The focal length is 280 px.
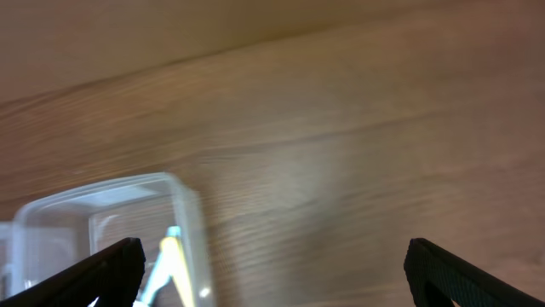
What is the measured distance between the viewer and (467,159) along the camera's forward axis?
36.3 cm

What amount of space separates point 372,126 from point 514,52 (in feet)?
0.76

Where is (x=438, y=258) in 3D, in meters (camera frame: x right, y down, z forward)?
(0.047, 0.030, 0.076)

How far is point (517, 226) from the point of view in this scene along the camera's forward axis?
34.0 cm

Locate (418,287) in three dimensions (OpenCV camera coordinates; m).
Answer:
(0.047, 0.043, 0.087)

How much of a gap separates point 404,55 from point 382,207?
0.23 meters

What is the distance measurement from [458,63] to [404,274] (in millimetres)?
303

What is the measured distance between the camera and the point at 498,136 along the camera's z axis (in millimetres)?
366

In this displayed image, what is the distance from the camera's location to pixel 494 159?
14.17 inches

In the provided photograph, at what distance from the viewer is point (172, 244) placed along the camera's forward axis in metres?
0.36

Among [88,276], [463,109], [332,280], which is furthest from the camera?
[463,109]

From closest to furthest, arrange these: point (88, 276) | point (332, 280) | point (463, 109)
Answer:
point (88, 276)
point (332, 280)
point (463, 109)

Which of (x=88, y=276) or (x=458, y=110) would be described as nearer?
(x=88, y=276)

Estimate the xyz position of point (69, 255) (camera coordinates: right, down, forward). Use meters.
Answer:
(-0.285, 0.146, 0.388)

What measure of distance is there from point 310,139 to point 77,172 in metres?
0.35

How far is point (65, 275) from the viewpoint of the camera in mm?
66

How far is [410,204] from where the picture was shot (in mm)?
359

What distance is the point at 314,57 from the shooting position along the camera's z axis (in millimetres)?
419

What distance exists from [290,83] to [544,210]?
363 mm

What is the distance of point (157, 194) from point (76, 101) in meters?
0.22

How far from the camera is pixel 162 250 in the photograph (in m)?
0.37

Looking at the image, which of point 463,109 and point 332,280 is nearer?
point 332,280

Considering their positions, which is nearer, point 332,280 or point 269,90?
point 332,280
